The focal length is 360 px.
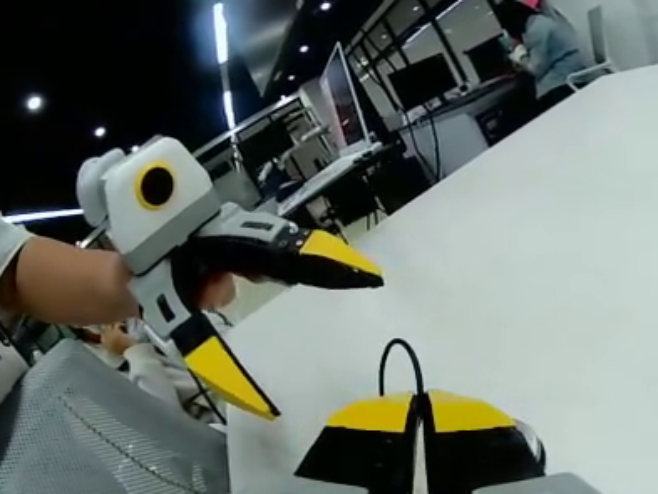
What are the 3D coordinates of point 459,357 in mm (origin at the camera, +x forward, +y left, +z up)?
(233, -90, -81)

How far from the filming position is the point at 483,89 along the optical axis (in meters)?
2.019

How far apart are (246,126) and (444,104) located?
3.244 m

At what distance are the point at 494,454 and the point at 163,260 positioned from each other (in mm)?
209

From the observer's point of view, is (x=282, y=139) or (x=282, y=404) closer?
(x=282, y=404)

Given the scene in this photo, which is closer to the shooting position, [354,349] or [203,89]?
[354,349]

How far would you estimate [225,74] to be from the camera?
3778 millimetres

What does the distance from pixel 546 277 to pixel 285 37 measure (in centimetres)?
67.5

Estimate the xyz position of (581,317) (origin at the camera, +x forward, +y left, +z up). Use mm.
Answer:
(185, -161, -49)

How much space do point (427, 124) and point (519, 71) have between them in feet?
2.393

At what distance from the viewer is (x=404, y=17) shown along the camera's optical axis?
3746mm

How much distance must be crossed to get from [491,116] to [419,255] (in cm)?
186.8

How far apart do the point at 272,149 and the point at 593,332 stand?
357.1 cm

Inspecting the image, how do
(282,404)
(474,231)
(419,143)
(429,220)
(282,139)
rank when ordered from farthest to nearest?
(282,139) → (419,143) → (429,220) → (474,231) → (282,404)

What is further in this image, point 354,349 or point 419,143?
point 419,143

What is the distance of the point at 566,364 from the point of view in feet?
0.539

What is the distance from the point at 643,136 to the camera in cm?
31.3

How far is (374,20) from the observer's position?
13.338 ft

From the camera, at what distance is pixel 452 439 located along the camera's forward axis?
0.074m

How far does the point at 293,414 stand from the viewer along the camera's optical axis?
0.289 m

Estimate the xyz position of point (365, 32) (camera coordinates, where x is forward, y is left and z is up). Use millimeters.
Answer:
(4094, -362, 2838)

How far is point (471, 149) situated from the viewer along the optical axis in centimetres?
198.7

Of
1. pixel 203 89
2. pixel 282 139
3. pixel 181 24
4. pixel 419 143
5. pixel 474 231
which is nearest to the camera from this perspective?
pixel 474 231
